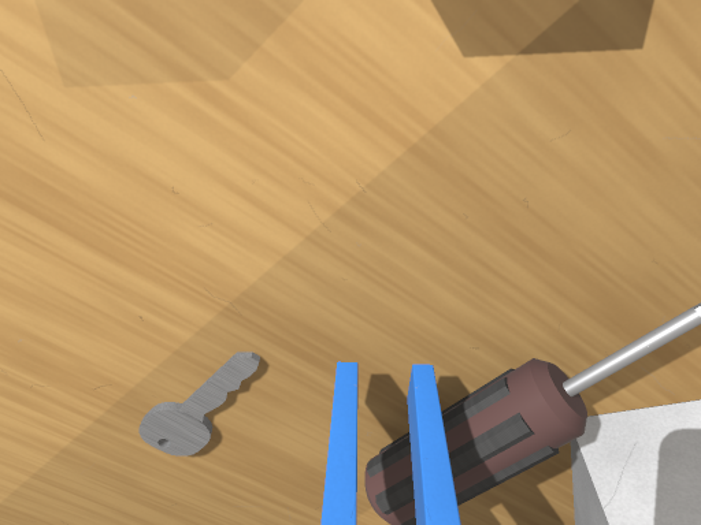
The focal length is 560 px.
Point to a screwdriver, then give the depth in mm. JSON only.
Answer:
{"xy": [507, 425], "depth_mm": 136}

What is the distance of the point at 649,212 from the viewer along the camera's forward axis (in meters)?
0.12

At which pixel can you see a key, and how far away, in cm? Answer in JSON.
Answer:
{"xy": [188, 417], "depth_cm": 16.1}

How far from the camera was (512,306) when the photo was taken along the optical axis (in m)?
0.14

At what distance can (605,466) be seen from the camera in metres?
0.15

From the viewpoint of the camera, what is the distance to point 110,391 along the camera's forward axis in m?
0.16

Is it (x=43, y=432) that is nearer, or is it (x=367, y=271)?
(x=367, y=271)

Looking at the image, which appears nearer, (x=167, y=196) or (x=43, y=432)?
(x=167, y=196)

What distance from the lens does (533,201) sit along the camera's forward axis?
12.3 cm

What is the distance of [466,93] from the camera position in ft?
0.36

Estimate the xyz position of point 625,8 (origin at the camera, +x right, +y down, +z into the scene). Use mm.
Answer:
(49, -45, 100)

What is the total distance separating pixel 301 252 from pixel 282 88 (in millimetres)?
38

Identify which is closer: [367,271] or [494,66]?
[494,66]

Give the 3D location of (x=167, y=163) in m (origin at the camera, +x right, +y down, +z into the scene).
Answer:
(-0.039, -0.021, 0.119)

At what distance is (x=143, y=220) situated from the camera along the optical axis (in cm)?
12.7

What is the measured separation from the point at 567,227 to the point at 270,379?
87 mm

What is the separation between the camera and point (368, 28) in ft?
0.34

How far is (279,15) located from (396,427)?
0.12 m
